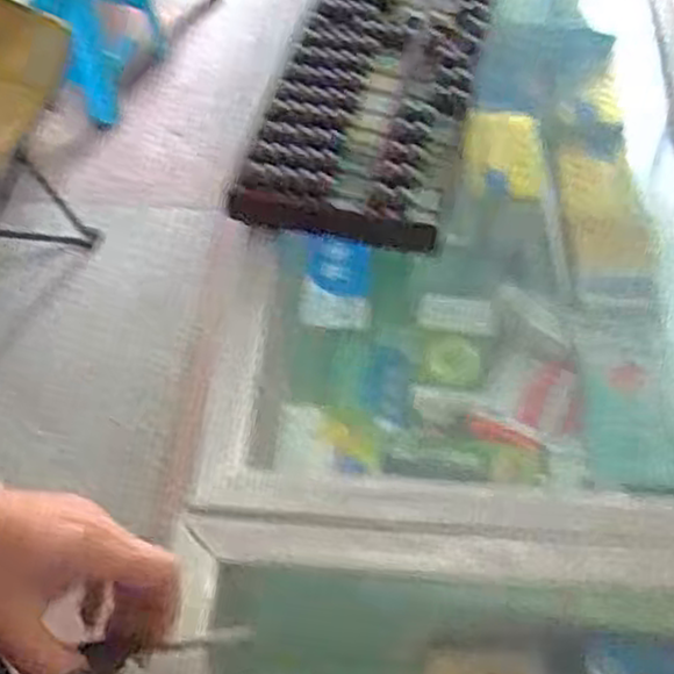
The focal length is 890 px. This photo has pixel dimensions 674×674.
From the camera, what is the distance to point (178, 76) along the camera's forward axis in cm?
216.4

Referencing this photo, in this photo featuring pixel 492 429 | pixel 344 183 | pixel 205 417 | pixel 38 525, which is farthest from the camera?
pixel 205 417

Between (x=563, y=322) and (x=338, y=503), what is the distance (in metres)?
0.386

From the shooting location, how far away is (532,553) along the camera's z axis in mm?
561

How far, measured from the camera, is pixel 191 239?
177.8 centimetres

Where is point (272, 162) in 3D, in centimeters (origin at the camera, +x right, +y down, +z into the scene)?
(-5.4, -14.5, 74.1)

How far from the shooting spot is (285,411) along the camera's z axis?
0.728 m

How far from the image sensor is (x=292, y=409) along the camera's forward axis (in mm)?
731

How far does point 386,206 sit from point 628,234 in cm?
33.3

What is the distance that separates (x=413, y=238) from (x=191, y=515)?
28.6cm

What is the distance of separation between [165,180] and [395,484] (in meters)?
1.650

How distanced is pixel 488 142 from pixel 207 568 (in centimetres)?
65.7

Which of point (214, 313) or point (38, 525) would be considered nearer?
point (38, 525)

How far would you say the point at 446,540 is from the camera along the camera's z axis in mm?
569

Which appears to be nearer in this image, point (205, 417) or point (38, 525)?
point (38, 525)

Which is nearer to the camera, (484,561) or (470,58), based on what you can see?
(484,561)

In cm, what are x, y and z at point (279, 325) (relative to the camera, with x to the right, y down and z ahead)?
(-11.2, -2.1, 172.2)

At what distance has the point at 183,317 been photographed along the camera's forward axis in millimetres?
1764

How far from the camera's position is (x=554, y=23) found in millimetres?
1092

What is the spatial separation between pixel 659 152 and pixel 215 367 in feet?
3.149

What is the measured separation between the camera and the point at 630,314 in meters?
0.884

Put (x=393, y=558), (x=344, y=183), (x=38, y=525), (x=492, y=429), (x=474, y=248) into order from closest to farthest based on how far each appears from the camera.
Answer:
(x=38, y=525) → (x=393, y=558) → (x=344, y=183) → (x=492, y=429) → (x=474, y=248)

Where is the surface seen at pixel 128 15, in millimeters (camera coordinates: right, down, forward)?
(-511, -786, 2189)
